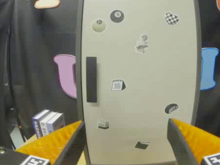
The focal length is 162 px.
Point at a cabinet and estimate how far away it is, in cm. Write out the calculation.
Pixel: (138, 66)
Edges: (80, 65), (200, 65)
Apparent size = 200 - 80 = 120 px
True size: about 34.0 cm
Distance = focal length * true size / apparent size = 162 * 34.0 / 120 = 45.9 cm
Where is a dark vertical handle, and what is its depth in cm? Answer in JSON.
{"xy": [91, 79], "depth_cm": 41.7}
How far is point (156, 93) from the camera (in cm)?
44.1
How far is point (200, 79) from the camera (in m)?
0.45
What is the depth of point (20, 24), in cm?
80.0
